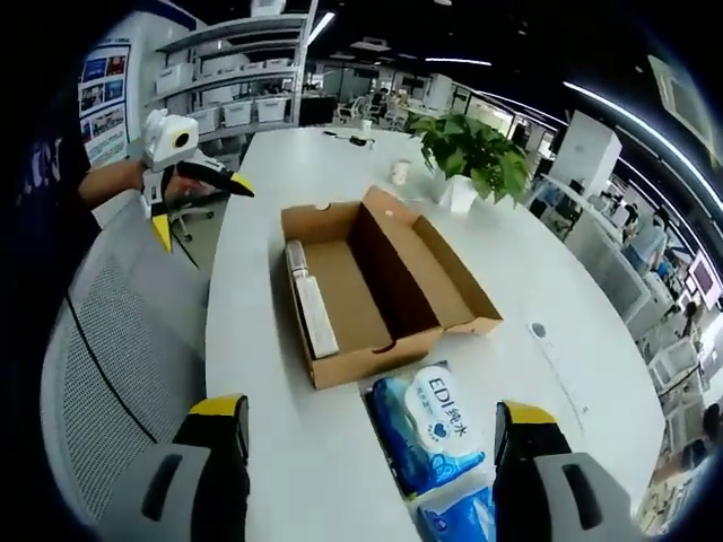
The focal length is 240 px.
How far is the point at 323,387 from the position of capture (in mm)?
279

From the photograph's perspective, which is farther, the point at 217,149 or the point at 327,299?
the point at 217,149

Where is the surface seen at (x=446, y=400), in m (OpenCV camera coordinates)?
(0.080, 0.117, 0.230)

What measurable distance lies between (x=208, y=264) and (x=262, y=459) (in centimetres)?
162.2

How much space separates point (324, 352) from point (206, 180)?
30.3cm

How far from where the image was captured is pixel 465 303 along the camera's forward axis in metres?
0.404

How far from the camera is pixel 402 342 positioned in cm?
24.8

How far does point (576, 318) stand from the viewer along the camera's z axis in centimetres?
46.4

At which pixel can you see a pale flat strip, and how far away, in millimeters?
[311,299], 291 millimeters

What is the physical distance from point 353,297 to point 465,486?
0.333 metres

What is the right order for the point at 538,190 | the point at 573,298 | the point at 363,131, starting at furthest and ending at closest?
the point at 538,190
the point at 363,131
the point at 573,298

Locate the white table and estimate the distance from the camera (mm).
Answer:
[542, 282], 532 mm

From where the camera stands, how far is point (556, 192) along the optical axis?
2.961 m

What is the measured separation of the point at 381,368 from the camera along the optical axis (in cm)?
29.0

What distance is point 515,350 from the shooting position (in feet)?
1.211

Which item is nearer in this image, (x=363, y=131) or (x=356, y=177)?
(x=356, y=177)

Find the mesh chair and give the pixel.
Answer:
(113, 339)

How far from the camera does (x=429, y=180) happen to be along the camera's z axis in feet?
2.766

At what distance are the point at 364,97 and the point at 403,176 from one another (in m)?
6.049

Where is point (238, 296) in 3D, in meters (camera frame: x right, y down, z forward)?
(-0.220, 0.008, 0.351)
